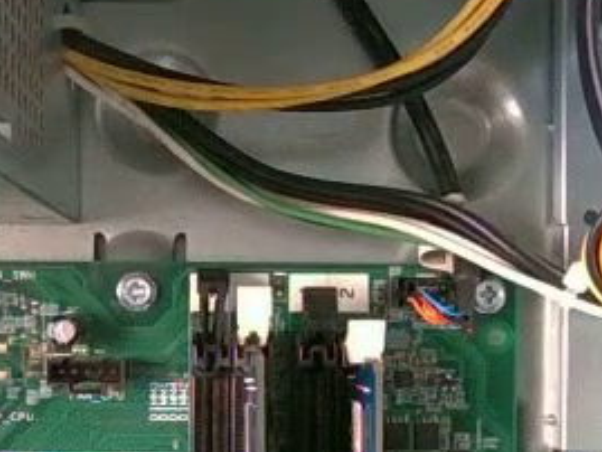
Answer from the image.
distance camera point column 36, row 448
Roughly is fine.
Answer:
roughly 17 centimetres
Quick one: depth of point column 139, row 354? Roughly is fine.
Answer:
roughly 18 centimetres
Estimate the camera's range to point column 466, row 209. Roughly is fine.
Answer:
roughly 20 centimetres
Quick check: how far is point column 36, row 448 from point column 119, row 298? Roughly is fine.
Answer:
roughly 4 centimetres
